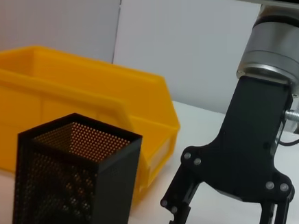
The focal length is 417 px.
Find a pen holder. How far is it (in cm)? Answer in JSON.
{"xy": [68, 201], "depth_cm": 31.6}
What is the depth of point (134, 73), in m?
0.535
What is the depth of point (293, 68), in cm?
28.4
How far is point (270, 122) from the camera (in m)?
0.284
